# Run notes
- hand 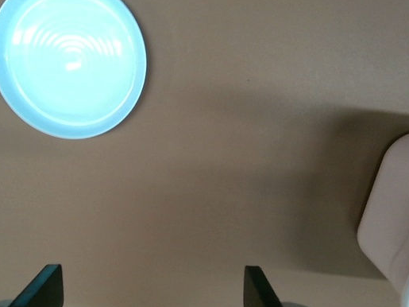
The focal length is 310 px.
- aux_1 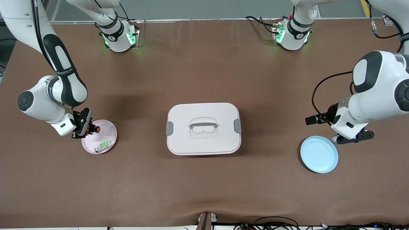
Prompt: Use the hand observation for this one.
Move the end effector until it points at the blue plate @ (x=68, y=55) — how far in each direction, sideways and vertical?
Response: left: 11.7 centimetres, up: 17.9 centimetres

